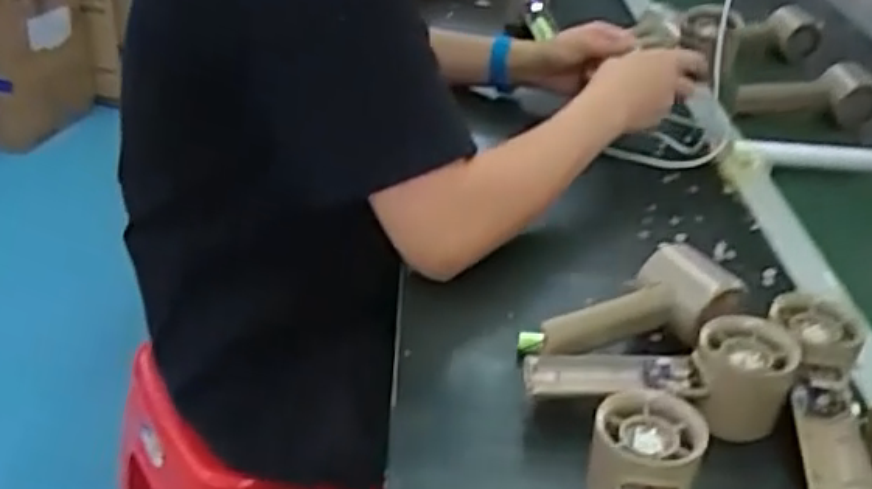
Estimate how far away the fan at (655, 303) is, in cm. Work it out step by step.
Opposite edges: (523, 353), (691, 246)
True size ≈ 13.3 cm
Size in the image = sqrt((691 - 523)^2 + (353 - 246)^2) = 199 px
Focal length ≈ 900 px
Depth = focal length * true size / size in the image = 900 * 13.3 / 199 = 60.2 cm
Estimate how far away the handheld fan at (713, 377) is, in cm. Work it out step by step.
Opposite edges: (527, 356), (779, 415)
True size ≈ 15.8 cm
Size in the image = sqrt((779 - 527)^2 + (415 - 356)^2) = 259 px
Depth = focal length * true size / size in the image = 900 * 15.8 / 259 = 54.9 cm
